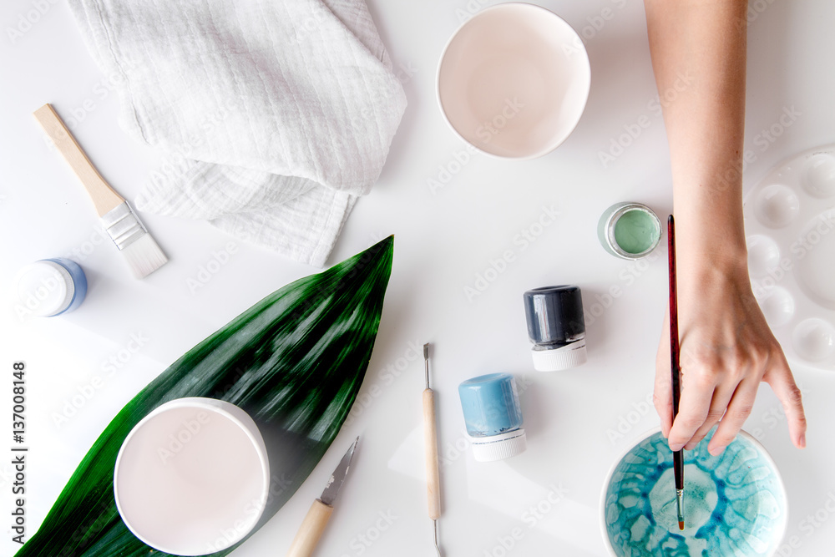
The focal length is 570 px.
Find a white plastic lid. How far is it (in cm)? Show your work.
Location: (498, 446)
Endpoints: (473, 451), (527, 440)
Size in pixels = √((527 − 473)² + (451 − 440)²) = 55 px
Physical size ≈ 3.3 cm
Distance from the camera = focal length × physical size / size in pixels = 570 × 3.3 / 55 = 34.2 cm
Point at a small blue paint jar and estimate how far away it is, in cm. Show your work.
Location: (493, 417)
Endpoints: (484, 375), (502, 459)
Size in pixels = √((502 − 484)² + (459 − 375)²) = 86 px
Physical size ≈ 5.2 cm
Distance from the camera = focal length × physical size / size in pixels = 570 × 5.2 / 86 = 34.5 cm
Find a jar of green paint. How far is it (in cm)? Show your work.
Location: (629, 230)
Endpoints: (597, 227), (660, 233)
Size in pixels = √((660 − 597)² + (233 − 227)²) = 63 px
Physical size ≈ 4.0 cm
Distance from the camera = focal length × physical size / size in pixels = 570 × 4.0 / 63 = 36.2 cm
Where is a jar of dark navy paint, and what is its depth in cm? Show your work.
Location: (556, 327)
Endpoints: (551, 286), (560, 370)
Size in pixels = √((560 − 551)² + (370 − 286)²) = 84 px
Physical size ≈ 5.0 cm
Distance from the camera = focal length × physical size / size in pixels = 570 × 5.0 / 84 = 33.9 cm
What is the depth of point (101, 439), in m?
0.351
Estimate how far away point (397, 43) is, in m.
0.360
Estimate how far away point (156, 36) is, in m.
0.338
